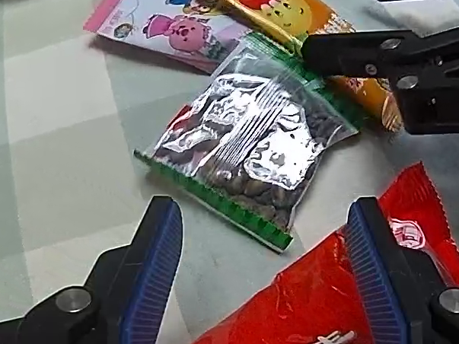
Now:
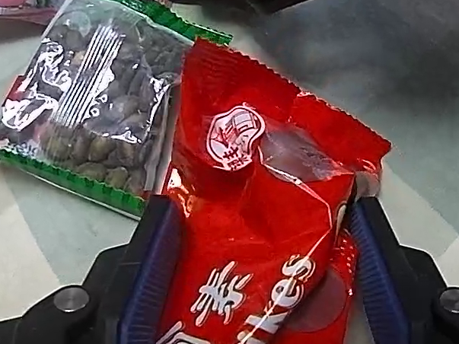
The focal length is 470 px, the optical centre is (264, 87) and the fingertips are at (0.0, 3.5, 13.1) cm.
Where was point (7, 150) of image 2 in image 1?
[167, 166]
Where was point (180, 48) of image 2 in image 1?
[333, 119]
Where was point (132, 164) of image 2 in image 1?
[281, 205]
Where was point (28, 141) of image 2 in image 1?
[186, 164]
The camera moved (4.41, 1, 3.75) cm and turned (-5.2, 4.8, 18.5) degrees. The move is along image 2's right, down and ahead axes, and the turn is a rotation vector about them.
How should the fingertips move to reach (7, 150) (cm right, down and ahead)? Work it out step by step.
Same point in image 1: (167, 166)
Lens distortion: too large to triangulate
Depth ≈ 14.8 cm
Right of the camera ≈ -9.1 cm
Down from the camera ≈ 2.2 cm
From the fingertips = (right, down, depth) - fingertips = (-9.1, 2.2, 14.8) - (0.0, 3.5, 13.1) = (-9.1, -1.3, 1.7) cm
Between the fingers? no
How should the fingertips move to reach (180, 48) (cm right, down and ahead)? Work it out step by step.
Same point in image 1: (333, 119)
Lens distortion: small
With the camera's turn undone = (333, 119) rotated by (5.2, -4.8, -18.5) degrees = (294, 60)
Disparity in x = 294 - 180 = 114 px
Pixels from centre = 294 - 264 = 30 px
Depth = (focal length · move right - pixels from centre · move ahead) / disparity = (470 · 4.41 - 30 · 3.75) / 114 = (2072.7 - 112.5) / 114 = 1960.2 / 114 = 17.2 cm
Right of the camera = (x - centre x) · depth / focal length = (180 - 264) · 17.2 / 470 = -3.1 cm
Down from the camera = (y - centre y) · depth / focal length = (48 - 87) · 17.2 / 470 = -1.4 cm
From the fingertips = (right, down, depth) - fingertips = (-3.1, -1.4, 17.2) - (0.0, 3.5, 13.1) = (-3.1, -4.9, 4.1) cm
Between the fingers? no
